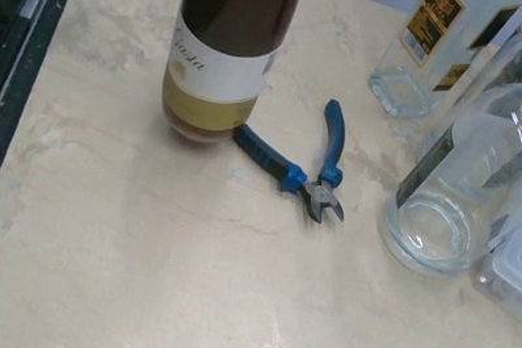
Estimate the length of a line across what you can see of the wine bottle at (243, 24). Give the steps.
Actual size ~ 7.0 cm
Edges: (181, 7), (283, 35)
Apparent size = sqrt((283 - 181)**2 + (35 - 7)**2) = 106 px
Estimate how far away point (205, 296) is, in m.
0.417
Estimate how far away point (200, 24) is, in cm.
37.1
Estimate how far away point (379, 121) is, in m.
0.587
